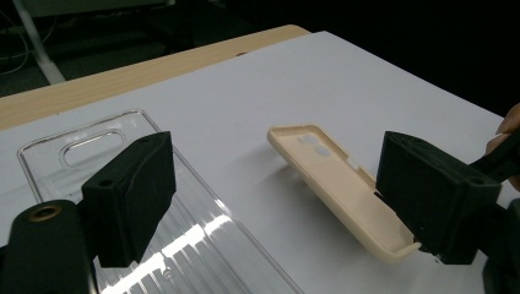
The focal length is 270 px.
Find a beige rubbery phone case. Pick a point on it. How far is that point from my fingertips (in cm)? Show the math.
Where the fingertips would meet: at (283, 152), depth ≈ 11.2 cm
Beige rubbery phone case: at (340, 181), depth ≈ 26.9 cm
Forward = object depth − fingertip depth = 26.9 − 11.2 = 15.7 cm
Right of the fingertips ≈ 7.2 cm
Down from the fingertips ≈ 3.3 cm
Total distance = √(forward² + right² + down²) = √(15.7² + 7.2² + 3.3²) = 17.6 cm
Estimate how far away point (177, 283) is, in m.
0.22
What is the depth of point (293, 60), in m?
0.53
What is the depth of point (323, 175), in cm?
27.0
